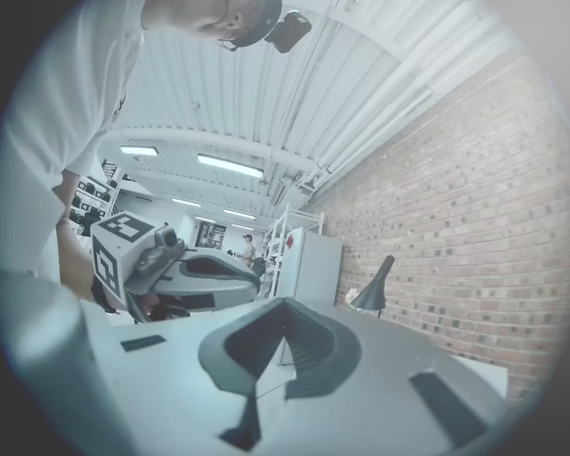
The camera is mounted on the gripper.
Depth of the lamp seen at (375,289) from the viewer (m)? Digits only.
0.46

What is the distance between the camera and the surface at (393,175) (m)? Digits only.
1.05

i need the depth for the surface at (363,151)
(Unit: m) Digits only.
1.44

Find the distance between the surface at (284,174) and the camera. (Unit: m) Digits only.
2.84

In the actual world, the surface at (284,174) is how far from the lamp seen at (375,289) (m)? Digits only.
2.79

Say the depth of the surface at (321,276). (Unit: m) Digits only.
1.38

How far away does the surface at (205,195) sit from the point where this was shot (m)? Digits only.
4.52

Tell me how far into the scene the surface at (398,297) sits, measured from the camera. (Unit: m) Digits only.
0.75

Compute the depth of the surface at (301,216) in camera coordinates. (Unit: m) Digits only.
2.12

